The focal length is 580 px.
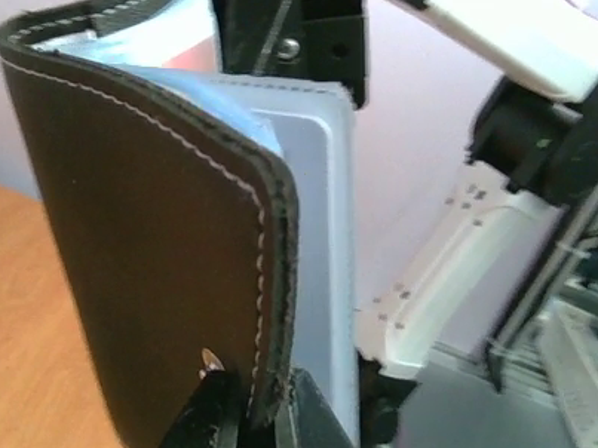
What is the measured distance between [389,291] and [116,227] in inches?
17.43

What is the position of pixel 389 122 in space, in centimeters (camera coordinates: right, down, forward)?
(11.9, -13.5, 77.7)

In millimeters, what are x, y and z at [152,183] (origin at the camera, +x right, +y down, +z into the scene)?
(-22, -6, 85)

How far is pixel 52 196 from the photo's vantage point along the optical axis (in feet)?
0.341

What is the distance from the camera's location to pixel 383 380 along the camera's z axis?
510 millimetres

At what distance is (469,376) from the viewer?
0.858m

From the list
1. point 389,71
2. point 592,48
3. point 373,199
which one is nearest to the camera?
point 592,48

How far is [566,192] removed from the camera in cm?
44.7

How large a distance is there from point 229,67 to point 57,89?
0.089 meters

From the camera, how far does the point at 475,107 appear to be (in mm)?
764

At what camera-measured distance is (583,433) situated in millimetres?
785

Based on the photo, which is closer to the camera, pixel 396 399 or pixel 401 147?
pixel 396 399

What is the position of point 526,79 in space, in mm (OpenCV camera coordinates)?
(152, -98, 398)

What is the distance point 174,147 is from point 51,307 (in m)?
0.617

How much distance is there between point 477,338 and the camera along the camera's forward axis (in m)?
0.889

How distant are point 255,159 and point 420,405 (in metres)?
0.735

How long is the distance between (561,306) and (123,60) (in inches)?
39.71

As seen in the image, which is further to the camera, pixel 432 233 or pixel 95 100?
pixel 432 233

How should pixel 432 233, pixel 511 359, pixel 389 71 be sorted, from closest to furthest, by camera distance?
pixel 432 233 → pixel 389 71 → pixel 511 359

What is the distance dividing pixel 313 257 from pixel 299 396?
0.097 ft

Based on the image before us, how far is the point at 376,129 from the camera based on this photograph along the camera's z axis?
0.782 m

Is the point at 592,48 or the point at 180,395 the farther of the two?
the point at 592,48

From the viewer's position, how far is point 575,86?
0.408m
